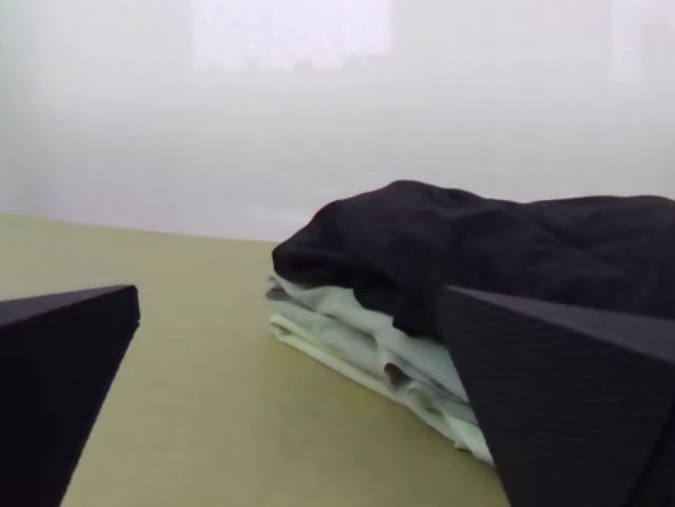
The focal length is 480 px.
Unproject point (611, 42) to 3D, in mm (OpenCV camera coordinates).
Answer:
(390, -272, 548)

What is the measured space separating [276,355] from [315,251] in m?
0.09

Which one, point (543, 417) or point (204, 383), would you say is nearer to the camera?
point (543, 417)

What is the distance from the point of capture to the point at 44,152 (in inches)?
29.94

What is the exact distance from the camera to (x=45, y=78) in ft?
2.32

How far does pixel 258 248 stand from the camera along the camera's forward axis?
0.57 meters

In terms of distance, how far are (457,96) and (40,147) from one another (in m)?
0.73

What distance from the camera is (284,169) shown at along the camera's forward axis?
692 mm

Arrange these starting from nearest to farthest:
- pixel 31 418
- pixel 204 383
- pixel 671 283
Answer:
1. pixel 31 418
2. pixel 671 283
3. pixel 204 383

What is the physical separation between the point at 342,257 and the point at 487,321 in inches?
9.46

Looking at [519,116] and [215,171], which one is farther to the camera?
[215,171]

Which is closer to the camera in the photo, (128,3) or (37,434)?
(37,434)

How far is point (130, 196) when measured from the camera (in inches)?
29.73

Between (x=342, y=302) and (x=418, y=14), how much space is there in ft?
1.46

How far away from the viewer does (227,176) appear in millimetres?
711

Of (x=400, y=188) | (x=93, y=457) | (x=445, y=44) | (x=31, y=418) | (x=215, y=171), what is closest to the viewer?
(x=31, y=418)

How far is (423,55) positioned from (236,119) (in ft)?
0.93

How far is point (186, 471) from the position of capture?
9.63 inches

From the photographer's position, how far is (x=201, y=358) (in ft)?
1.16

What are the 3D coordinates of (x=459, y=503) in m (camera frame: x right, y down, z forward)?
(0.066, 0.133, 0.226)

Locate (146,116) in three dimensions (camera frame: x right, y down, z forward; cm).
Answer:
(-30.1, -21.2, 70.0)

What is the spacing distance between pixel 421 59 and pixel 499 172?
0.19m

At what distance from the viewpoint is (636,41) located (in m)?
0.54
